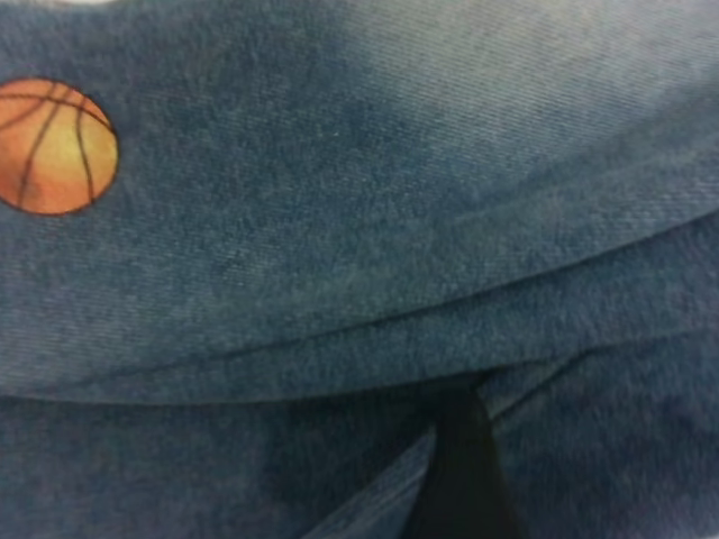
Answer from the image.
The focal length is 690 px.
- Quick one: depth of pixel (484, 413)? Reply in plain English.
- Pixel (484, 413) appears at a camera distance of 113 mm.
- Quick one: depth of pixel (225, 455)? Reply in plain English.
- Pixel (225, 455) appears at a camera distance of 124 mm.
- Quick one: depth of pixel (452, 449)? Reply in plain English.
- Pixel (452, 449) appears at a camera distance of 101 mm.
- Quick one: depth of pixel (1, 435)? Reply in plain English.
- Pixel (1, 435) appears at a camera distance of 123 mm.
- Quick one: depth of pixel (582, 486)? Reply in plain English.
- Pixel (582, 486) appears at a camera distance of 120 mm.
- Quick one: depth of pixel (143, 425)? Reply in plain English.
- Pixel (143, 425) appears at a camera distance of 125 mm.
